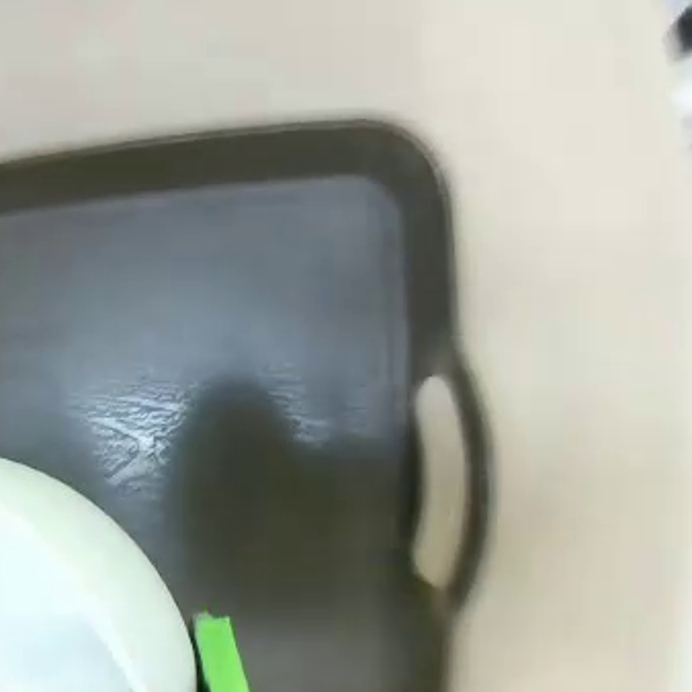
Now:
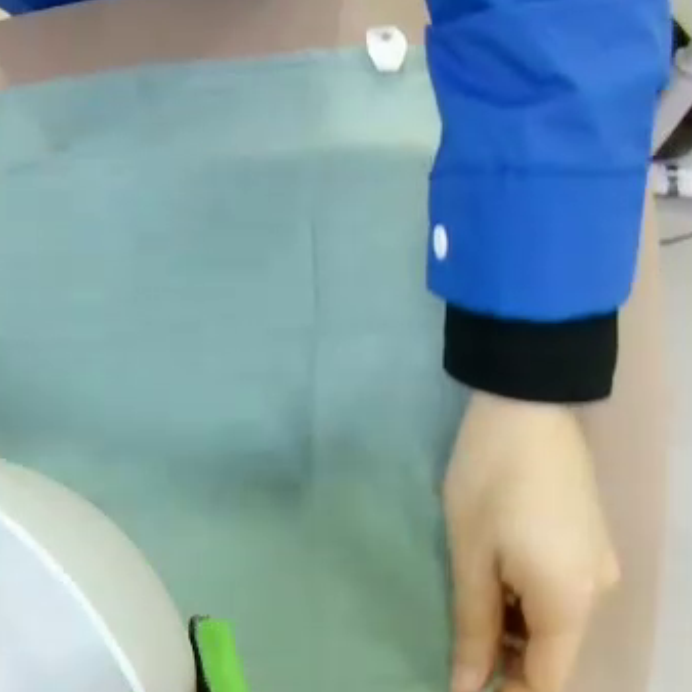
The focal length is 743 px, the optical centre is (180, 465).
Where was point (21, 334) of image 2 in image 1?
out of view
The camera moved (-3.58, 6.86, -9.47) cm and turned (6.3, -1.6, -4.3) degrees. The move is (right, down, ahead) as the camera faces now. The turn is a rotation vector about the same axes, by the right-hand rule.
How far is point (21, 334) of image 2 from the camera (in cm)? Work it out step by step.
In image 1: out of view, so can't triangulate
Depth by eye ≈ 45.5 cm
